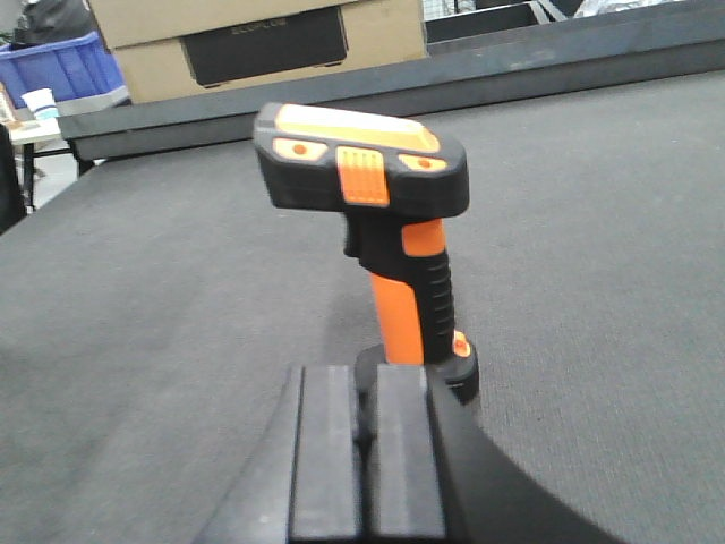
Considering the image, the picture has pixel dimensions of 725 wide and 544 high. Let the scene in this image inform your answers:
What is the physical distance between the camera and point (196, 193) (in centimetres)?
74.3

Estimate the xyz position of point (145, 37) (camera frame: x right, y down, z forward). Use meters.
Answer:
(-0.337, -0.335, 0.885)

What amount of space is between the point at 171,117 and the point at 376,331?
65.9cm

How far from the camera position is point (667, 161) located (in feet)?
1.837

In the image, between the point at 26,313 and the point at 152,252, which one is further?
the point at 152,252

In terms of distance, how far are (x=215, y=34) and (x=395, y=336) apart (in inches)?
27.97

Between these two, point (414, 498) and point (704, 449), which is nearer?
point (414, 498)

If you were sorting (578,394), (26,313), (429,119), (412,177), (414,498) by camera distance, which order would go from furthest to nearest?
(429,119), (26,313), (578,394), (412,177), (414,498)

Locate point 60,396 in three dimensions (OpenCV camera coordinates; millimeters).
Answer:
(-223, 107, 421)

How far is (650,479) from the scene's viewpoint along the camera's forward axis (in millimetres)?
274

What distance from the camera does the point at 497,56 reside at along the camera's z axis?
0.797m

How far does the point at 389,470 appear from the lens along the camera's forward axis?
3.26 inches

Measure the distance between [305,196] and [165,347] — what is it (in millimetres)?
243

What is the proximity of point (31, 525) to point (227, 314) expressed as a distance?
0.200 m

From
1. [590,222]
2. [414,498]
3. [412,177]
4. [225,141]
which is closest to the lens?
[414,498]

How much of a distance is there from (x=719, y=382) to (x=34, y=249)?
27.73 inches

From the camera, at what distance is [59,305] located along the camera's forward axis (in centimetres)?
54.7

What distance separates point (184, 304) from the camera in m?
0.503

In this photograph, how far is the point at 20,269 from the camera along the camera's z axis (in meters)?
0.642

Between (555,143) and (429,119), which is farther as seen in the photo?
(429,119)

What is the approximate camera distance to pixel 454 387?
32.9 cm

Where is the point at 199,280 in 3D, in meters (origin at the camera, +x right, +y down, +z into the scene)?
(-0.154, 0.027, 0.537)

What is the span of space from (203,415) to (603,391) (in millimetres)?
251
